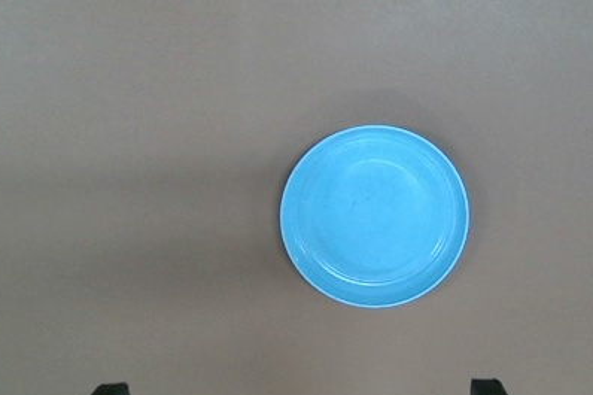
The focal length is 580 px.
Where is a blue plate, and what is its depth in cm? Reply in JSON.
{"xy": [374, 215], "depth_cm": 62.0}
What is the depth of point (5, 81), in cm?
61.4
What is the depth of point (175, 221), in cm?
63.5
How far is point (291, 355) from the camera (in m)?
0.659
